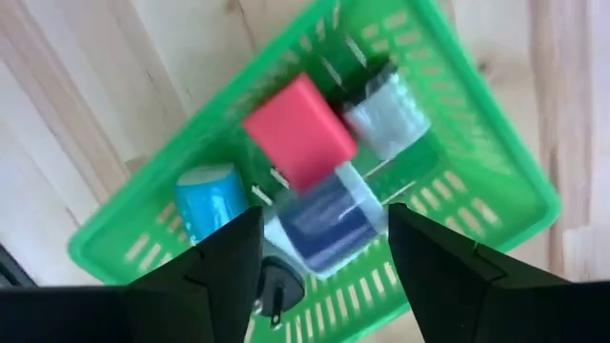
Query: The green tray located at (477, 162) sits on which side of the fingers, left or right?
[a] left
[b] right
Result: [b]
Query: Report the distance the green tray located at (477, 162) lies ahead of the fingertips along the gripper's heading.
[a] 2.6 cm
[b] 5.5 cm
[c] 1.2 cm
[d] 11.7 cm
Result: [a]
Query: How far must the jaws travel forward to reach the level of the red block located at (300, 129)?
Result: 1.8 cm.
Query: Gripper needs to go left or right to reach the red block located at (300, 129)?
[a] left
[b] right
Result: [a]
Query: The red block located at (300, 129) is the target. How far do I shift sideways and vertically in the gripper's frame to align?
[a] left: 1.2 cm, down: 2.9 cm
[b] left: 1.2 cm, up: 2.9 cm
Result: [b]
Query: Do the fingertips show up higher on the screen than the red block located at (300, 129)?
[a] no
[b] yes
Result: [a]
